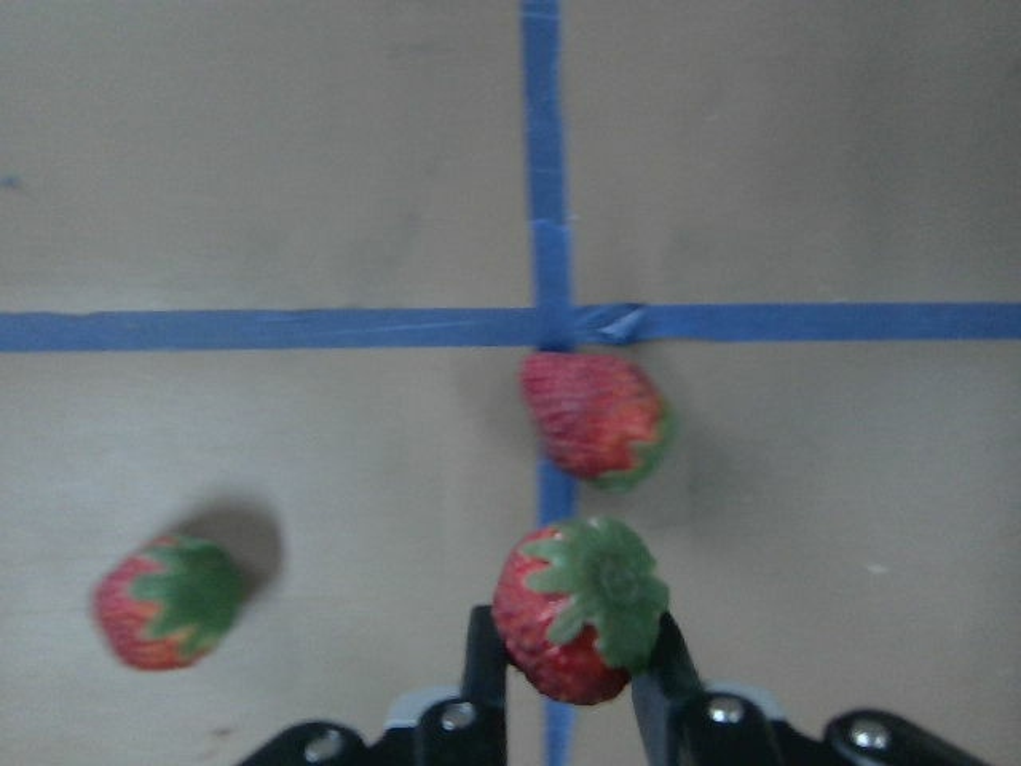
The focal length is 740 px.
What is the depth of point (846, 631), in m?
0.207
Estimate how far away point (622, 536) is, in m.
0.145
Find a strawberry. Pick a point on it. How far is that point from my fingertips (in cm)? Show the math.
Where the fingertips would meet: pixel (569, 652), depth ≈ 16.0 cm
Strawberry: pixel (579, 599), depth ≈ 13.2 cm
Forward = object depth - fingertip depth = 13.2 - 16.0 = -2.8 cm
Right of the fingertips ≈ 0.0 cm
Down from the fingertips ≈ -2.0 cm
Total distance = sqrt(forward^2 + right^2 + down^2) = sqrt((-2.8)^2 + 0.0^2 + (-2.0)^2) = 3.4 cm
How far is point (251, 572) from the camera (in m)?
0.196
